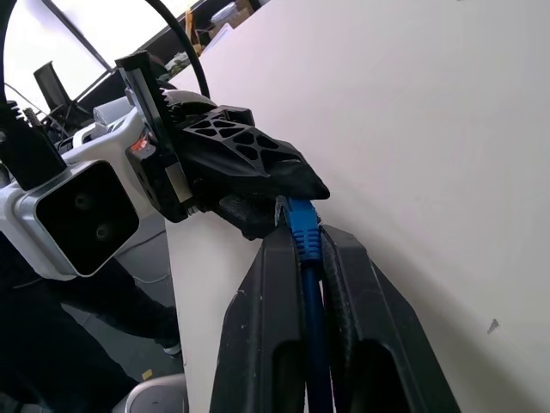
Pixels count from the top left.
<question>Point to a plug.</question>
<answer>column 302, row 231</answer>
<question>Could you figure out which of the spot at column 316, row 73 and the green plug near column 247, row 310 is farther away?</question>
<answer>I can't tell, because I don't see any green plug.</answer>
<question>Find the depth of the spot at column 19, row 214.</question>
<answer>5.2 inches</answer>
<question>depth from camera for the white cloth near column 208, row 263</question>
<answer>This image doesn't seem to have a white cloth in it.</answer>
